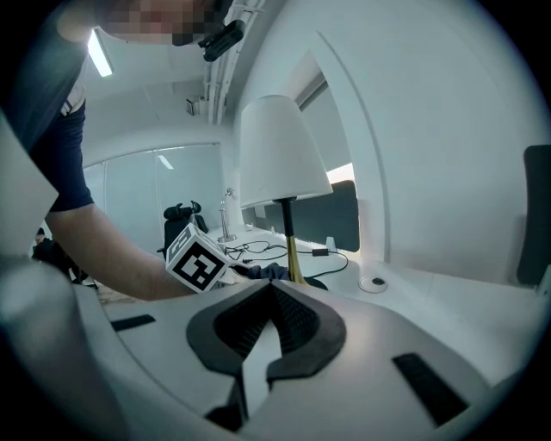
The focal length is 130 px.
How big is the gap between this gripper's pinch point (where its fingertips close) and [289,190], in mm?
100

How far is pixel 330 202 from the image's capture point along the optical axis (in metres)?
0.457

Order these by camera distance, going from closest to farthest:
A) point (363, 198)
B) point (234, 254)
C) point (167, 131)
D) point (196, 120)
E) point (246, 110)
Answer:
point (246, 110)
point (363, 198)
point (234, 254)
point (167, 131)
point (196, 120)

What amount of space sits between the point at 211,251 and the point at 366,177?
49.1 centimetres

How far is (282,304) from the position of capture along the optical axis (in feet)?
0.294

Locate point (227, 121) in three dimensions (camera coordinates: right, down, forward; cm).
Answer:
(-96.2, -194.1, 218.9)

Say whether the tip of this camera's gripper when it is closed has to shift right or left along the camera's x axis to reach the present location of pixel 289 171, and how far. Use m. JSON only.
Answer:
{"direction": "right", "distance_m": 0.024}

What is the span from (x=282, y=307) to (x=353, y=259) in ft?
1.302

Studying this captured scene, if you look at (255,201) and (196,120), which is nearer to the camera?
(255,201)

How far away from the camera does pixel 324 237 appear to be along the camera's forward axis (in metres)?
0.516

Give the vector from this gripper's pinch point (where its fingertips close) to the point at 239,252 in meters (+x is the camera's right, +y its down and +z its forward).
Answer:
(-0.177, 0.125, 0.539)

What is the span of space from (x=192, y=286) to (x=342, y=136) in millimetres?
836

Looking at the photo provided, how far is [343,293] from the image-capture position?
0.246 meters

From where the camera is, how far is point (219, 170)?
2.186 meters

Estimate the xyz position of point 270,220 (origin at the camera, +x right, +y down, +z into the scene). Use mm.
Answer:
(-37, 15, 1025)

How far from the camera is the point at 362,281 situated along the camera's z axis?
0.874 feet

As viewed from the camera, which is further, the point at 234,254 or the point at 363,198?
the point at 234,254

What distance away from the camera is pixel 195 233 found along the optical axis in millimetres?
158

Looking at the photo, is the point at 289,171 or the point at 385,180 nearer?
the point at 289,171

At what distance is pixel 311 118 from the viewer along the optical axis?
2.472ft

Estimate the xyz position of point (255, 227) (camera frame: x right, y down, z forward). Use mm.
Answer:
(-236, 113, 1506)

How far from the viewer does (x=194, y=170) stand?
2.002 meters

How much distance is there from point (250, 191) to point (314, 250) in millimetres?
386

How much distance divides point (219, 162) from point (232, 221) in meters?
1.125

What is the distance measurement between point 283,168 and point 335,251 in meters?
0.416

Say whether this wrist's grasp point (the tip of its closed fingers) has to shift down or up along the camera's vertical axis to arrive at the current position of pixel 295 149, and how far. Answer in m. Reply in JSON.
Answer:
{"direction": "up", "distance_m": 0.143}

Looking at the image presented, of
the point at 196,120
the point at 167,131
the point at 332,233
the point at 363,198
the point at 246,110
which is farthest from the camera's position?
the point at 196,120
